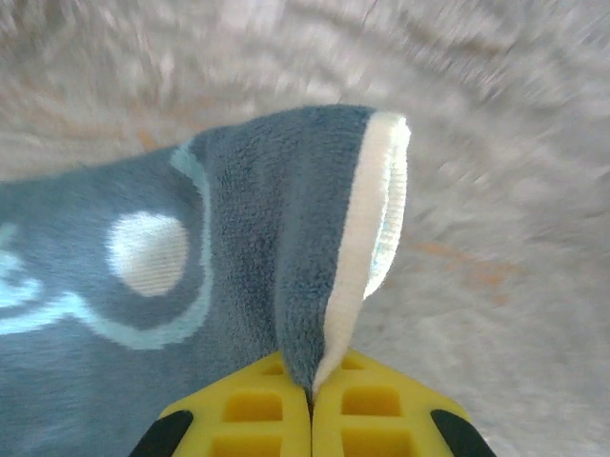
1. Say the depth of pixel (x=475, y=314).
Roughly 12.3 centimetres.
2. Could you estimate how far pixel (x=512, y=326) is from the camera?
Somewhere near 12.2 centimetres.
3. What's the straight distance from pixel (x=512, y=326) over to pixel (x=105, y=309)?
Looks like 13.9 centimetres.
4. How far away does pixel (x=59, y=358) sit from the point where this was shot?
Roughly 13.0 centimetres.
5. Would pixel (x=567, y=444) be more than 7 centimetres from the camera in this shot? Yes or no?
Yes.
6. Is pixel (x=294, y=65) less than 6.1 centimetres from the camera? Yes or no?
No.
